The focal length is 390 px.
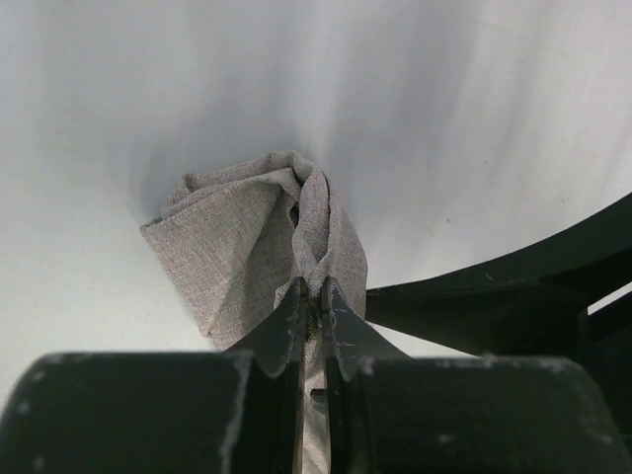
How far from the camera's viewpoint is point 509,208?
0.26 metres

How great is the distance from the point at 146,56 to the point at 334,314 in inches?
5.13

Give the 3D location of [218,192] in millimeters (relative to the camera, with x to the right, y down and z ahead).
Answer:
(-46, -20, 167)

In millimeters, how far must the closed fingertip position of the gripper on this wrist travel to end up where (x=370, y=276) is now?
92

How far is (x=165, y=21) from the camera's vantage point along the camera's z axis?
15.2 centimetres

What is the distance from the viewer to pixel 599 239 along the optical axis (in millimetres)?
126

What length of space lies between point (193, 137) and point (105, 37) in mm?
49

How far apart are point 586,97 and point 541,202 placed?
0.245 ft

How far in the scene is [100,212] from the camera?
0.17m

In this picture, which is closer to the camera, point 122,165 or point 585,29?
point 122,165

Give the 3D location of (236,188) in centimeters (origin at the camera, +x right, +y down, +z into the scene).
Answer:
(-3.8, -2.1, 16.8)

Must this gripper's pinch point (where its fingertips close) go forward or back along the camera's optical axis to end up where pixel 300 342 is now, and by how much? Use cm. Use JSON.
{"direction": "back", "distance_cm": 6.2}

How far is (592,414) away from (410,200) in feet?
0.66

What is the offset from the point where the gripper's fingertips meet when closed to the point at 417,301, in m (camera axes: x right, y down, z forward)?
(0.039, 0.008, 0.000)

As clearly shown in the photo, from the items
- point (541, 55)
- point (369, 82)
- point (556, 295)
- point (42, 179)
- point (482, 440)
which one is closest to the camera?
point (482, 440)

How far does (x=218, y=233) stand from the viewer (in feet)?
0.57

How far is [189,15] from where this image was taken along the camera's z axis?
0.505ft

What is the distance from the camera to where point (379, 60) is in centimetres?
19.1

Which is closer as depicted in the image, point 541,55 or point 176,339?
point 176,339

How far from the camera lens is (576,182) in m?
0.28

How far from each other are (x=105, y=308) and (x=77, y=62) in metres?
0.11

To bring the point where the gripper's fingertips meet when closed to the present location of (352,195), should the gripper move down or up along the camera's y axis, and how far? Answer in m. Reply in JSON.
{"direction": "up", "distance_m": 0.041}

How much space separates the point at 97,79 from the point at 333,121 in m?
0.10

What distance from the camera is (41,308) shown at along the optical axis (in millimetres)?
171

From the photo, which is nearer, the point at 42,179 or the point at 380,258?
the point at 42,179

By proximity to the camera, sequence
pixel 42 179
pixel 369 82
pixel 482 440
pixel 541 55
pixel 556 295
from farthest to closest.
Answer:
pixel 541 55
pixel 369 82
pixel 42 179
pixel 556 295
pixel 482 440

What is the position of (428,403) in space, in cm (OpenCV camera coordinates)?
(0.9, 1.3, 3.1)
